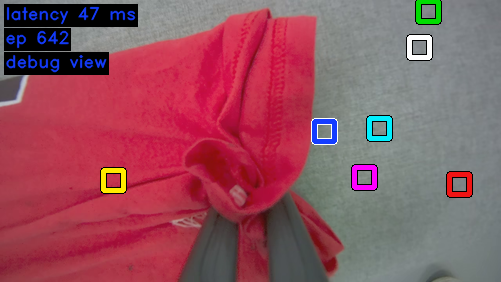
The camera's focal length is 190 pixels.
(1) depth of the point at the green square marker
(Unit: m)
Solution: Roughly 0.115 m.
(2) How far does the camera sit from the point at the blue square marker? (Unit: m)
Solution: Roughly 0.114 m.
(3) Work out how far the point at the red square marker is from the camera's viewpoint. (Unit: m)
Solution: Roughly 0.118 m.
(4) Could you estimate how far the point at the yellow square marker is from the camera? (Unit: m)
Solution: Roughly 0.104 m.
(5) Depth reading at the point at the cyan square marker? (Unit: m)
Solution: Roughly 0.117 m.
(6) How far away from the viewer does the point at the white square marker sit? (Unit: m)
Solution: Roughly 0.114 m.
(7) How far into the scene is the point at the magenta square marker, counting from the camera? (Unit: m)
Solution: Roughly 0.118 m.
